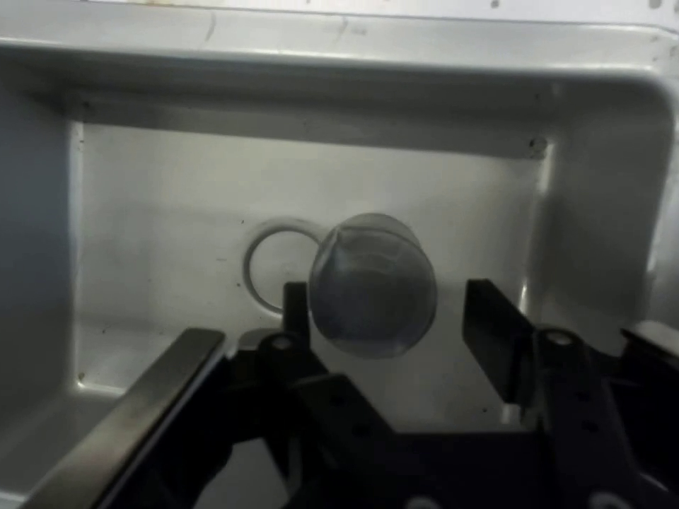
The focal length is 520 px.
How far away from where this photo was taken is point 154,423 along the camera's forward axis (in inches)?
3.63

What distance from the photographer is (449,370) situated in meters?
0.23

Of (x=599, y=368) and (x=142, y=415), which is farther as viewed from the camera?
(x=599, y=368)

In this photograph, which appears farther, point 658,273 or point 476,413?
point 476,413

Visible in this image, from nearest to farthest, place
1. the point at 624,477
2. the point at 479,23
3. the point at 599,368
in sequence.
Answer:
the point at 624,477 → the point at 599,368 → the point at 479,23

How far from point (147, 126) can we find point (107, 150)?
0.02 m

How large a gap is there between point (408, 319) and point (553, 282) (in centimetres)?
8.5

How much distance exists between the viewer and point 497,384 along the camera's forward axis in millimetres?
146

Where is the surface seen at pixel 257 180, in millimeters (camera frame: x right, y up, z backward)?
(-36, 32, -224)

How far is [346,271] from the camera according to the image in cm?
16.6

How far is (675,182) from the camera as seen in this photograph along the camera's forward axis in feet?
0.49

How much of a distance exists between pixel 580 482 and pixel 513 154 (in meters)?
0.16

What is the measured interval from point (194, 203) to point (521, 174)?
0.14 meters

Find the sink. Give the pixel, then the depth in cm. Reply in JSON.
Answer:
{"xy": [187, 179], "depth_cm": 22.6}

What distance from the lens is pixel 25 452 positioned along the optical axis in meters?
0.21

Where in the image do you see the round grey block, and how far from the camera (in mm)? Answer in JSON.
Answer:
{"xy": [373, 283], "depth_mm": 165}

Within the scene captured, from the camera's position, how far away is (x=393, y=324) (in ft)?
0.54

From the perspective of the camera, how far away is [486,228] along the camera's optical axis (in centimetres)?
22.3

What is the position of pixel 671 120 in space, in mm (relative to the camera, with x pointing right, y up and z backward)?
(92, 37, -150)
